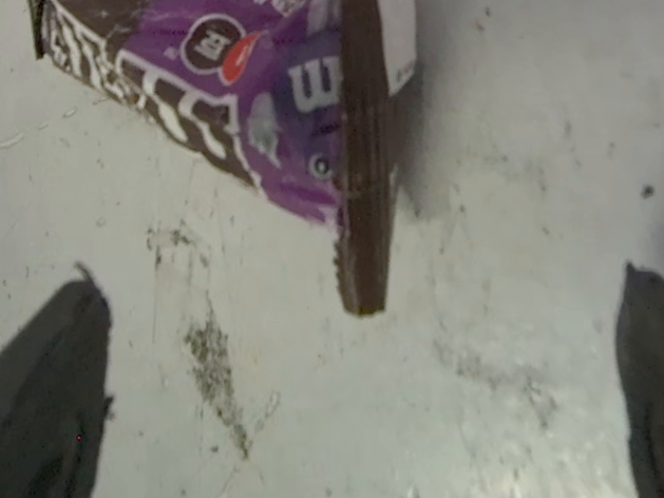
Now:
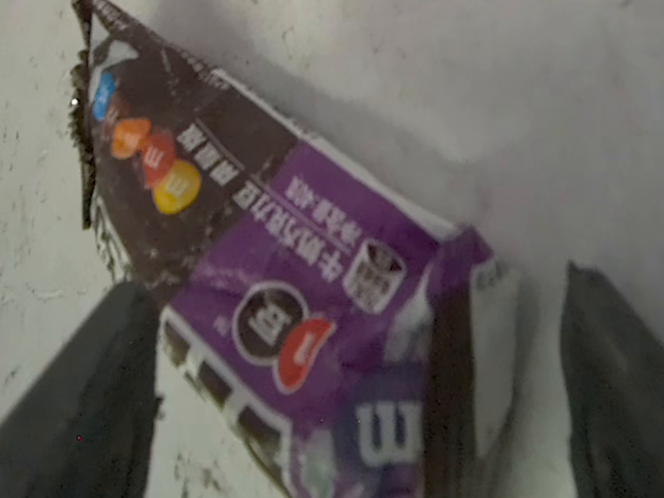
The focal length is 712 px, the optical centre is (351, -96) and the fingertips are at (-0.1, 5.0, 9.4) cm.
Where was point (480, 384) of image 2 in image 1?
[388, 37]
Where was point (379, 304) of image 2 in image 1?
[302, 4]
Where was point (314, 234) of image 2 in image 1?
out of view
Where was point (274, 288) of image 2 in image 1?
[214, 19]
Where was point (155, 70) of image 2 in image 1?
out of view
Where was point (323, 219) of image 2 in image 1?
out of view
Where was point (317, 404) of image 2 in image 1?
[256, 78]
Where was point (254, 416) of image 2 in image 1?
[205, 104]
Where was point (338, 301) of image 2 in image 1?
[269, 18]
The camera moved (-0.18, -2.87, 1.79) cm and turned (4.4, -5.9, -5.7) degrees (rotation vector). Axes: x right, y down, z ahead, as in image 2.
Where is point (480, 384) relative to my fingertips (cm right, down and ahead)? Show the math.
In image 1: (388, 37)
Lens distortion: small
With the camera's turn undone = (388, 37) rotated by (-4.4, 5.9, 5.7) degrees = (447, 103)
Disparity in y = 103 - 384 = -281 px
Pixels from centre = 103 - (-96) = 199 px
Depth = (focal length × move down - pixels from centre × move ahead) / disparity = (712 × (-2.87) - 199 × 1.79) / (-281) = (-2043.44 - 356.21) / (-281) = -2399.65 / (-281) = 8.5 cm
Right of the camera ≈ 1.6 cm
Down from the camera ≈ 5.4 cm
From the fingertips = (right, down, depth) - fingertips = (1.6, 5.4, 8.5) - (-0.1, 5.0, 9.4) = (1.7, 0.4, -0.9) cm
Between the fingers? yes
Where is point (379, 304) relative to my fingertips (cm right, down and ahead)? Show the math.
In image 1: (302, 4)
Lens distortion: small
With the camera's turn undone = (302, 4) rotated by (-4.4, 5.9, 5.7) degrees = (363, 58)
Disparity in y = 58 - 304 = -246 px
Pixels from centre = 58 - (-96) = 154 px
Depth = (focal length × move down - pixels from centre × move ahead) / disparity = (712 × (-2.87) - 154 × 1.79) / (-246) = (-2043.44 - 275.66) / (-246) = -2319.1 / (-246) = 9.4 cm
Right of the camera ≈ 0.4 cm
Down from the camera ≈ 5.0 cm
From the fingertips = (right, down, depth) - fingertips = (0.4, 5.0, 9.4) - (-0.1, 5.0, 9.4) = (0.5, 0.0, 0.0) cm
Between the fingers? yes
